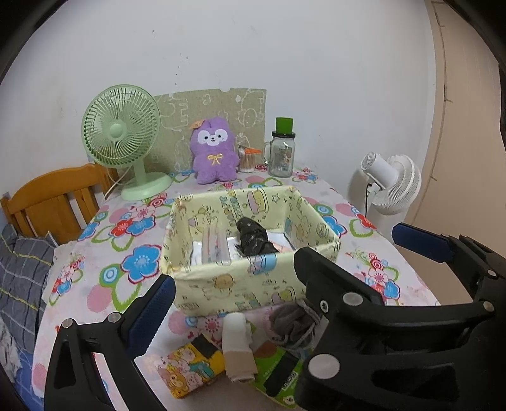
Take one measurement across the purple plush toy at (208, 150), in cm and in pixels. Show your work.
Real size ≈ 12.5 cm
Opposite edges: (192, 153), (234, 147)
Size in the image = √((234 − 192)² + (153 − 147)²) = 42 px
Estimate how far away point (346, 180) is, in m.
0.84
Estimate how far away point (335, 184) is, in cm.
83.5
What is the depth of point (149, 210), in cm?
43.4
